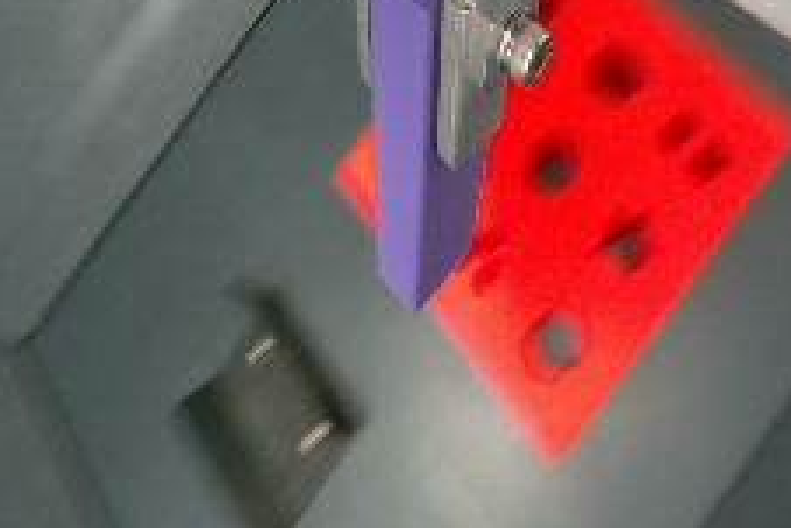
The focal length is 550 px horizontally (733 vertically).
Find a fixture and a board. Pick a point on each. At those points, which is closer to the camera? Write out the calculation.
Fixture: pixel (281, 410), depth ≈ 46.4 cm
Board: pixel (614, 159), depth ≈ 38.7 cm
Comparison: 38.7 < 46.4
Answer: board
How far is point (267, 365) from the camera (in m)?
0.47
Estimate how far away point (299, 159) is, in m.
0.51
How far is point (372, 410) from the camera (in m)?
0.45
